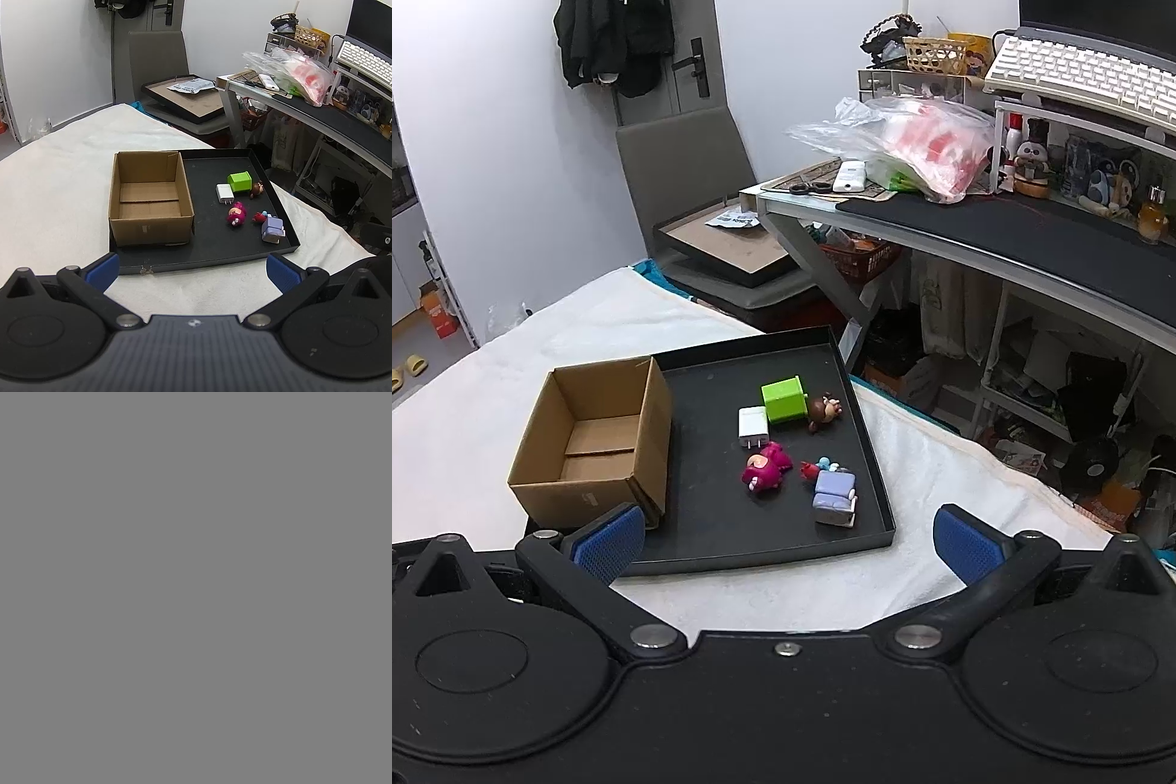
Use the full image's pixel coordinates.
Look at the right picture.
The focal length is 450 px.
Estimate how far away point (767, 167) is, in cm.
118.7
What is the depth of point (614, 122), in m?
1.563
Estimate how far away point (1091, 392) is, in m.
0.709
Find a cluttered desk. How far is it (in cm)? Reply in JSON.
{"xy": [1046, 241], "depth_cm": 43.2}
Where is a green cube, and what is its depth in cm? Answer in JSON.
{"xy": [784, 399], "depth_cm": 54.2}
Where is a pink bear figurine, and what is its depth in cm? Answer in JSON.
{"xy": [767, 471], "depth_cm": 48.3}
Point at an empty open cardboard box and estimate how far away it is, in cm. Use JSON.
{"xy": [594, 483], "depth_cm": 39.8}
